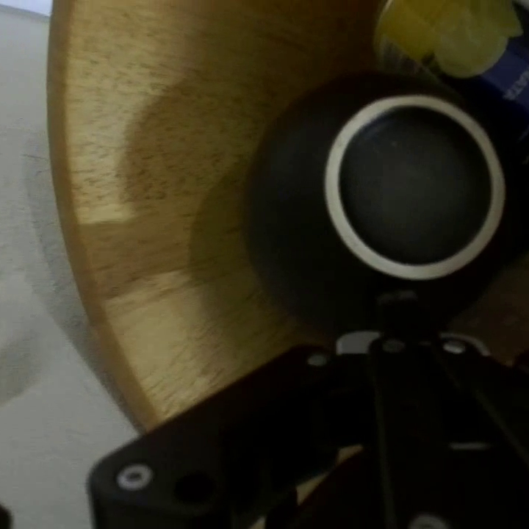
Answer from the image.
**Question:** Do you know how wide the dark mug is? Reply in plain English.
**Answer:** Roughly 90 mm.

